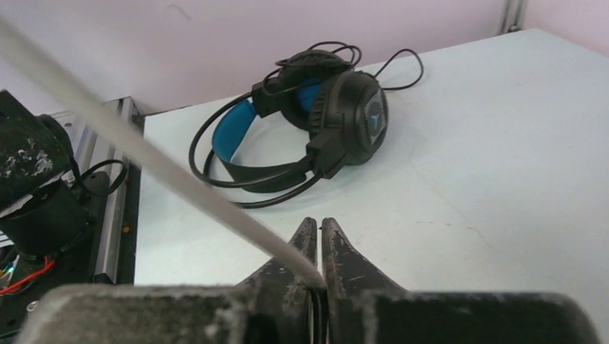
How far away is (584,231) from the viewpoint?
31.6 centimetres

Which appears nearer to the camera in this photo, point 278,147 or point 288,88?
point 288,88

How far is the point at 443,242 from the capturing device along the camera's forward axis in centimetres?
32.7

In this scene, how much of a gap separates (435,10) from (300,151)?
0.435 meters

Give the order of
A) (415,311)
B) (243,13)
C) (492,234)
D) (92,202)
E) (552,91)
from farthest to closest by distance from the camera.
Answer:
1. (243,13)
2. (552,91)
3. (92,202)
4. (492,234)
5. (415,311)

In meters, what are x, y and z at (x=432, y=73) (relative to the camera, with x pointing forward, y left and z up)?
(0.573, -0.200, 0.155)

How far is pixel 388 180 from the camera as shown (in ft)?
1.306

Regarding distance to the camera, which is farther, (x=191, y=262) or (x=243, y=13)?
(x=243, y=13)

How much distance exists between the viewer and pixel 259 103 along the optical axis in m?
0.471

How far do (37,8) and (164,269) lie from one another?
1.424 feet

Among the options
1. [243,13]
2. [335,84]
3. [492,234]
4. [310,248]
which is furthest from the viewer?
[243,13]

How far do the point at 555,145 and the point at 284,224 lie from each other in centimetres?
32.2

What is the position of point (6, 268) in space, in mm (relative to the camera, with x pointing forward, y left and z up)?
(358, 284, -92)

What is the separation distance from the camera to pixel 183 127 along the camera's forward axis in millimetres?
531

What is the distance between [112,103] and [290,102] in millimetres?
338

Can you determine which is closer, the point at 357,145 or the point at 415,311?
the point at 415,311

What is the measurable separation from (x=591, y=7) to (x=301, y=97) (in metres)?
0.505

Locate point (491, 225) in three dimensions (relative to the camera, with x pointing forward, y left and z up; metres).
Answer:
(0.333, -0.174, -0.050)

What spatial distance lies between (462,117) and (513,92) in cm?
10.3

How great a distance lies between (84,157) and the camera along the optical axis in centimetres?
50.0

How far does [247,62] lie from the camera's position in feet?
2.107

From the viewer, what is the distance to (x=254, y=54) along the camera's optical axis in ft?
2.089

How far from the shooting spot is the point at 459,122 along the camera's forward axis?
0.465m
